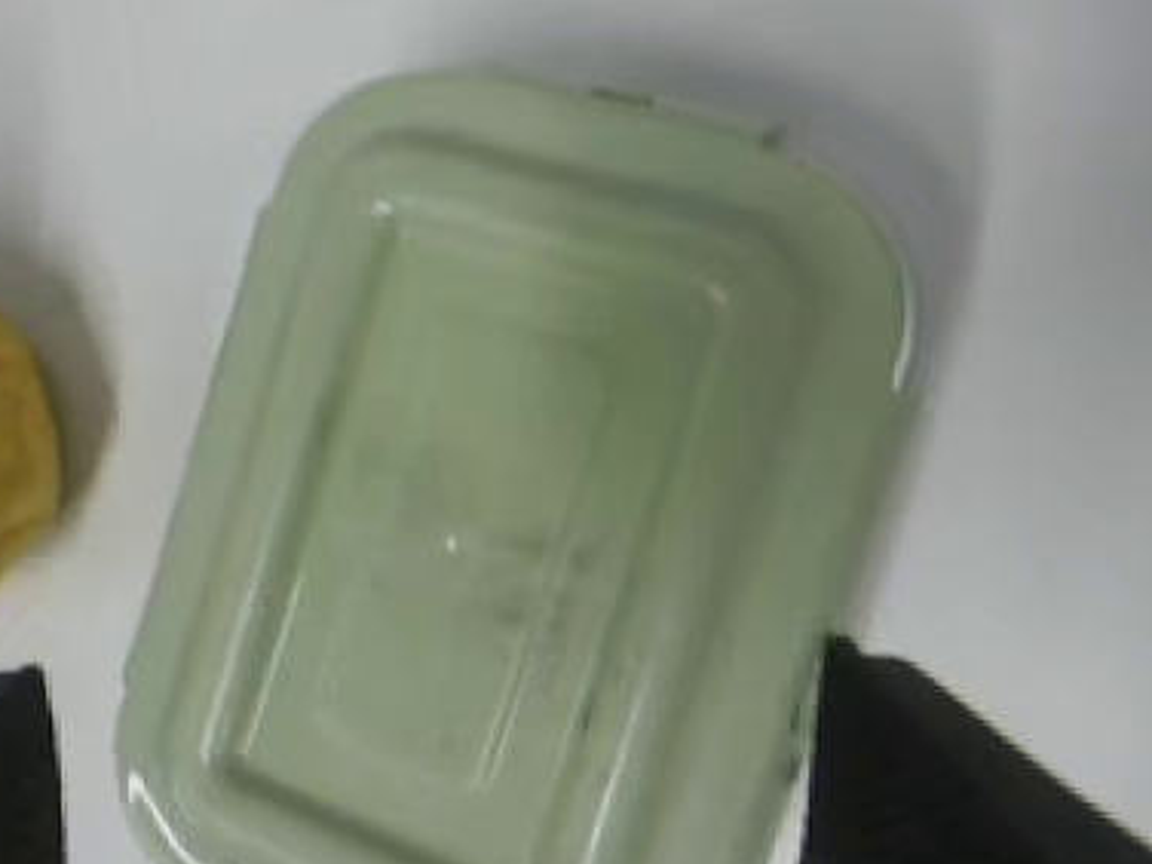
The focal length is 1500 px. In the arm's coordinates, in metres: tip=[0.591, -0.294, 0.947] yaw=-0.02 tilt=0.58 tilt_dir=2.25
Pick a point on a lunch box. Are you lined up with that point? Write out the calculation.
Lunch box: at (507, 540)
Going straight down, the gripper lands at: (686, 640)
Offset right in the picture: about -0.025 m
Offset up in the picture: about 0.013 m
Picture right, in the arm's axes = (cos(yaw), sin(yaw)) = (cos(-0.02), sin(-0.02)) = (1.000, -0.020)
Picture up, in the arm's axes = (-sin(yaw), cos(yaw)) = (0.020, 1.000)
Move = offset right * picture right + offset up * picture up = -0.025 * (1.000, -0.020) + 0.013 * (0.020, 1.000) = (-0.025, 0.013) m
Target = tip + move = (0.591, -0.294) + (-0.025, 0.013) = (0.566, -0.281) m
Length of the move = sqrt((-0.025)^2 + 0.013^2) = 0.028 m
Lined up (within 0.02 m)? 0.028 >= 0.02, so no
